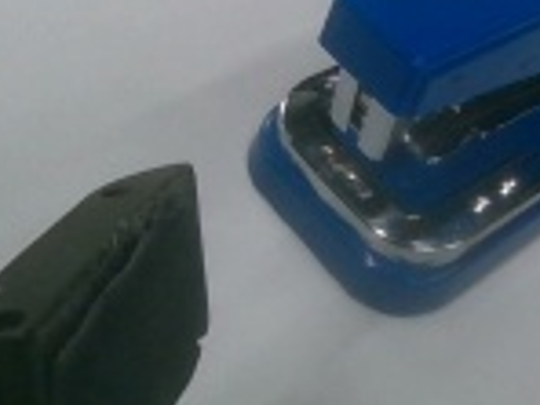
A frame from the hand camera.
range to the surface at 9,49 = 0.20 metres
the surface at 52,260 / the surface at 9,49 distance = 0.13 metres
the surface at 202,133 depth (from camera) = 0.19 metres
